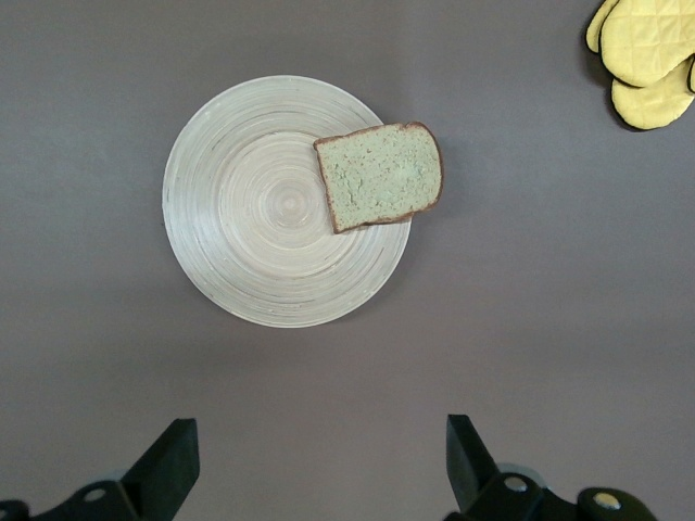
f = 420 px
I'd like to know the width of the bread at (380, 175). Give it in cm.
13.8

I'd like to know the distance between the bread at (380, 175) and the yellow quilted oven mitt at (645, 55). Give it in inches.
13.4

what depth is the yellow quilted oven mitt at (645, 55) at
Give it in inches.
19.2

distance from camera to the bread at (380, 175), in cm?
48.5

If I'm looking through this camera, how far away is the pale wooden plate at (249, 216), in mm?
535

